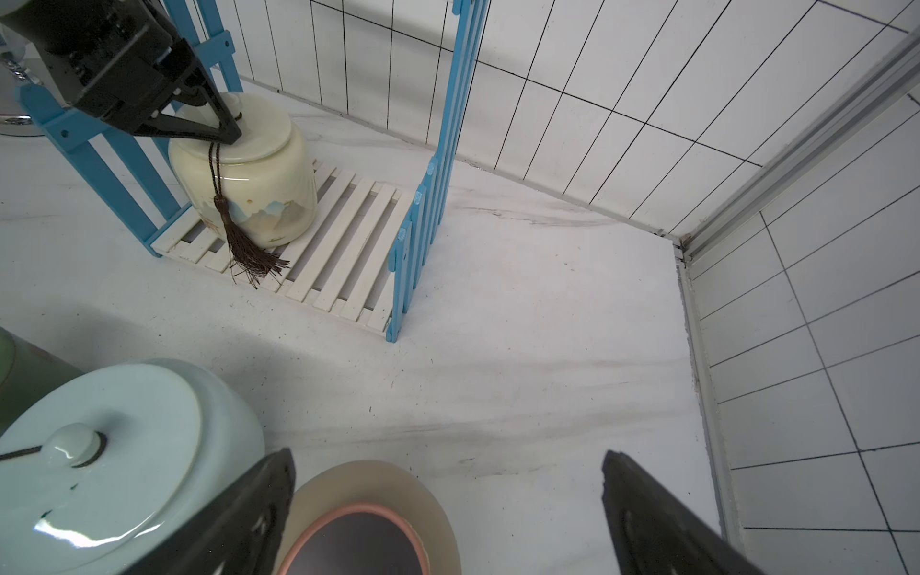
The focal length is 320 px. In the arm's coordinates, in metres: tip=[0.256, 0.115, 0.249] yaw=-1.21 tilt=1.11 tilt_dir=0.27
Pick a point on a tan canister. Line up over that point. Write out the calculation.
Tan canister: at (368, 479)
Where the gripper would land: (413, 507)
Gap right in the picture ≈ -0.027 m
Gap up in the picture ≈ 0.012 m
Picture right, in the arm's axes = (cos(yaw), sin(yaw)) = (cos(-1.21), sin(-1.21)) = (0.353, -0.936)
Picture up, in the arm's axes = (-sin(yaw), cos(yaw)) = (0.936, 0.353)
Move = gap right × picture right + gap up × picture up = -0.027 × (0.353, -0.936) + 0.012 × (0.936, 0.353) = (0.002, 0.030) m
Target = tip + move = (0.256, 0.115) + (0.002, 0.030) = (0.258, 0.145) m
Distance to move = √(0.002² + 0.030²) = 0.030 m
Lined up to begin with (within 0.02 m)? 0.030 ≥ 0.02, so no
